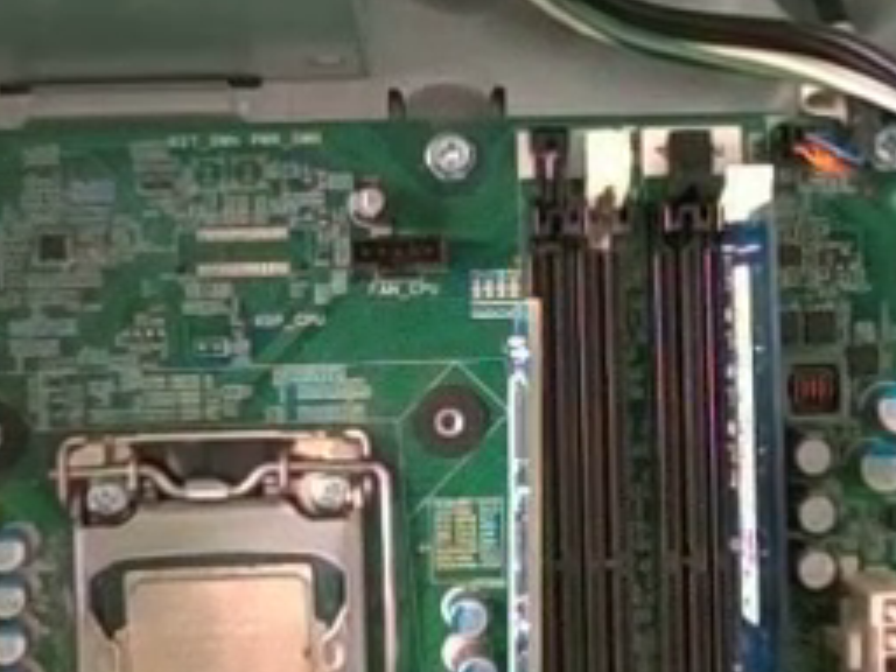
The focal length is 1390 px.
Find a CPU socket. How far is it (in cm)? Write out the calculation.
Position in the image: (236, 589)
Edge pixels: (78, 665), (371, 656)
Size in the image = √((371 - 78)² + (665 - 656)²) = 293 px
Real size ≈ 4.7 cm
Distance from the camera = focal length · real size / size in the image = 1390 · 4.7 / 293 = 22.3 cm
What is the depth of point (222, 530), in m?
0.223
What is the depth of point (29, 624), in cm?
22.3
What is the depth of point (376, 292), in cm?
22.7
